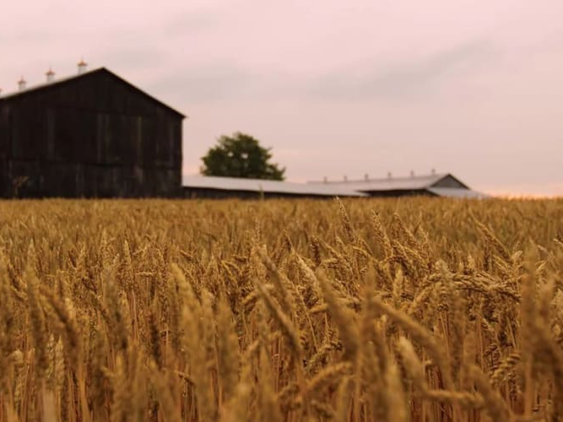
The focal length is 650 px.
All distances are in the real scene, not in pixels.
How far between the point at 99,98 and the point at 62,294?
87.8 feet

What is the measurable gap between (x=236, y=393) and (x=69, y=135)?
27.6 m

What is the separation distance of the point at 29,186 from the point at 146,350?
26.0 metres

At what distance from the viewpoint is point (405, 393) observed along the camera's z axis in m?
1.15

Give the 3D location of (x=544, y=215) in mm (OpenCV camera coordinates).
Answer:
(2158, 38, 5218)

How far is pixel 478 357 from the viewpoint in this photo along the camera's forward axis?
172cm

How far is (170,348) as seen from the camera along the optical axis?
1.07 m

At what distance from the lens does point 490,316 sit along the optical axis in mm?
1654

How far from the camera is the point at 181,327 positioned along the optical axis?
1.09 m

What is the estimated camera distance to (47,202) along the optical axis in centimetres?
1028

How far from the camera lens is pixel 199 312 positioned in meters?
1.21

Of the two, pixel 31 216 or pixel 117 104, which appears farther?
pixel 117 104

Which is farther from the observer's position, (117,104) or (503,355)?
(117,104)

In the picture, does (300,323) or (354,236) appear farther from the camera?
(354,236)

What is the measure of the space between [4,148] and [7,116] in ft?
4.14

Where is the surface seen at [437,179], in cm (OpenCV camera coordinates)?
(1577, -319, 6460)

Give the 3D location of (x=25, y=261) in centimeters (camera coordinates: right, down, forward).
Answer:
(-105, 21, 271)

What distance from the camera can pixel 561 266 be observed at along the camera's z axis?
737 mm

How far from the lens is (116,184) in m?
28.0

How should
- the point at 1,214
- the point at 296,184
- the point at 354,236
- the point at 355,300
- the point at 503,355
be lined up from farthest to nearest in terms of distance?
1. the point at 296,184
2. the point at 1,214
3. the point at 354,236
4. the point at 503,355
5. the point at 355,300

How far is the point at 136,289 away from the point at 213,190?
39560 mm

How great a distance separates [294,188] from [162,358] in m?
44.2

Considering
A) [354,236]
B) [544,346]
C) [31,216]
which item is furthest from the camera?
[31,216]
